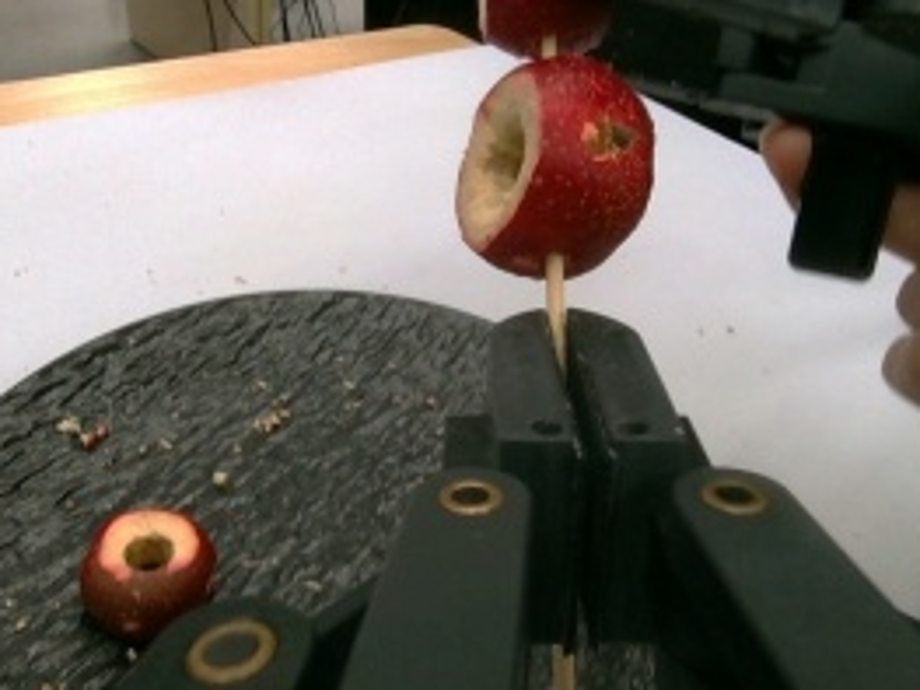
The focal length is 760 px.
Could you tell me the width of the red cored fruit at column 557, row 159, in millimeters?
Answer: 24 millimetres
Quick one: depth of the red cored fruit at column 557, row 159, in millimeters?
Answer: 84 millimetres
